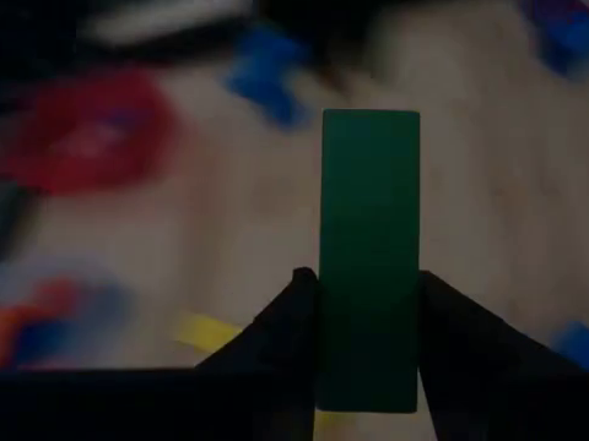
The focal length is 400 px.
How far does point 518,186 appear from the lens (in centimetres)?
29.5

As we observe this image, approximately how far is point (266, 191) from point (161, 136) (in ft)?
0.56

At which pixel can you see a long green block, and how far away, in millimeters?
(368, 233), 95 millimeters

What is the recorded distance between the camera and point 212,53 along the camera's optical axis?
54.4cm

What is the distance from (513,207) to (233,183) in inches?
10.25

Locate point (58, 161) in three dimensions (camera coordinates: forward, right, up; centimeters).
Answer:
(43.4, -24.2, 6.1)

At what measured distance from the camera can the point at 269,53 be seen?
0.45m

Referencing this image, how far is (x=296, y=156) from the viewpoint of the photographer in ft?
1.30

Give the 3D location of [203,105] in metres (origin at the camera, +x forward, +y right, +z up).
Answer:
(0.496, -0.110, 0.139)

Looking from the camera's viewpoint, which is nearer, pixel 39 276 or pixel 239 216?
pixel 239 216

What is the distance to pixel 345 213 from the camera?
96 mm

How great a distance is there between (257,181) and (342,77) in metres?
0.15

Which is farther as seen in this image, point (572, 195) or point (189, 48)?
point (189, 48)

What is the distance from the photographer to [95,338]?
376 millimetres

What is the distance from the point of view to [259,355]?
0.205 feet

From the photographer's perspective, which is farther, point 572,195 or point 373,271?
point 572,195

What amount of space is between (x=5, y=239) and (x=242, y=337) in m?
0.53

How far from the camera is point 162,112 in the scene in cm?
48.7
